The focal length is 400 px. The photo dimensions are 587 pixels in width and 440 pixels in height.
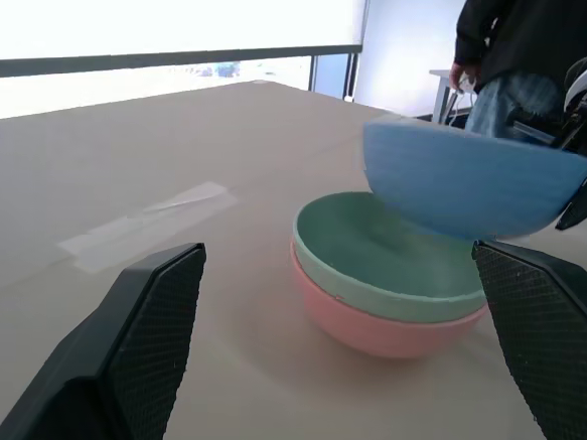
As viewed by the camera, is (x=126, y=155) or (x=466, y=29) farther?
(x=466, y=29)

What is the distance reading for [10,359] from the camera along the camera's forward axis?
233 millimetres

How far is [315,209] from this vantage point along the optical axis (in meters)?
0.29

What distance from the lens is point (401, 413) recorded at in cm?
21.3

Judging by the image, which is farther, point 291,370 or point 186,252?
point 291,370

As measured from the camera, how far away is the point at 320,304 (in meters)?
0.23

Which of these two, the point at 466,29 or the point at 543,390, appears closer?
the point at 543,390

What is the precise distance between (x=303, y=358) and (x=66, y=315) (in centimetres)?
15.9

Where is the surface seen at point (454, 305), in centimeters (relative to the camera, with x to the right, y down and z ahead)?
(8.4, 4.5, 20.3)

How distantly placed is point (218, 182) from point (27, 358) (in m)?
0.26

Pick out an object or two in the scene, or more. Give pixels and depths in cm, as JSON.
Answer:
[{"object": "person", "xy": [526, 37], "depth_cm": 92.4}, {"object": "small round salmon-pink plastic bowl", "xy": [380, 324], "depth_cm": 21.2}, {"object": "small round mint-green plastic bowl", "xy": [390, 258], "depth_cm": 30.4}]

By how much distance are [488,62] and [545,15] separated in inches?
5.92

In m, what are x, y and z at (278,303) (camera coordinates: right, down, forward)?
(-0.010, 0.059, 0.283)

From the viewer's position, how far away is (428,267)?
11.38 inches

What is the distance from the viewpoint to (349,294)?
0.702ft

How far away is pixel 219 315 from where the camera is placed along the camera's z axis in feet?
0.89

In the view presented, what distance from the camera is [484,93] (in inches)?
39.89

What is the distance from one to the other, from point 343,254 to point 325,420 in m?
0.13
